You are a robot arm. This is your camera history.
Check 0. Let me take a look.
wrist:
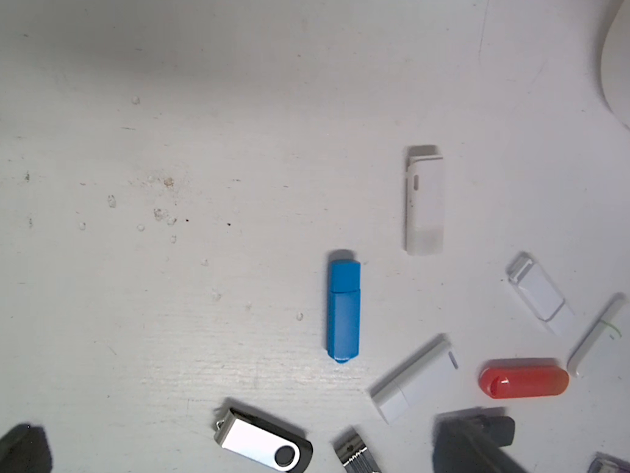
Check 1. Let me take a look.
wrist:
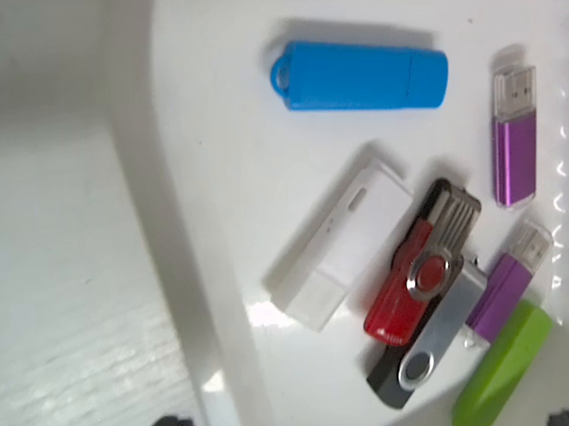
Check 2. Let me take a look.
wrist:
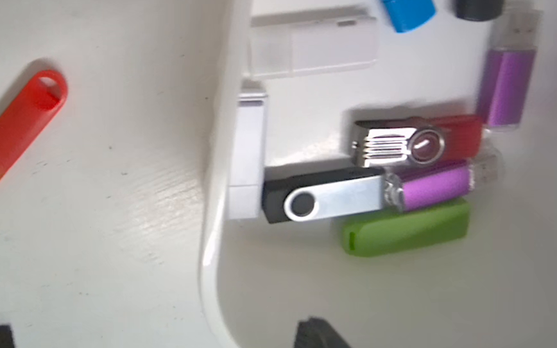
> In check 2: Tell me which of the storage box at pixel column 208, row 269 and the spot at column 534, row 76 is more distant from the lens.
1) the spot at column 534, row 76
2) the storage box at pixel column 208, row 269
1
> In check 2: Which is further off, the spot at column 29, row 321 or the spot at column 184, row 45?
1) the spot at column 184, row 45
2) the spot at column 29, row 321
2
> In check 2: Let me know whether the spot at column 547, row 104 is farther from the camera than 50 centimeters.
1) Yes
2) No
2
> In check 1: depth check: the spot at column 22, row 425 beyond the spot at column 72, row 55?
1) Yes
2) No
1
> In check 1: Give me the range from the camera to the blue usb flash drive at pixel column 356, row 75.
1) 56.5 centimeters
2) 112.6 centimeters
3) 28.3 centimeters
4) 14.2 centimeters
4
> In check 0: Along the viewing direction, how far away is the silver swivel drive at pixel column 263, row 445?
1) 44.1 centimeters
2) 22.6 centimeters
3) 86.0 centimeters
2
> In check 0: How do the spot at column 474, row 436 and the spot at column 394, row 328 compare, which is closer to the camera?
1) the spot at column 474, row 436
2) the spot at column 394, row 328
1
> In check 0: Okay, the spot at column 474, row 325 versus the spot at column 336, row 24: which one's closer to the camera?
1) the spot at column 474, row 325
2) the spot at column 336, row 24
2
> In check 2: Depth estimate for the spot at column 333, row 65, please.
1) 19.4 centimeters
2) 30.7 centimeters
1
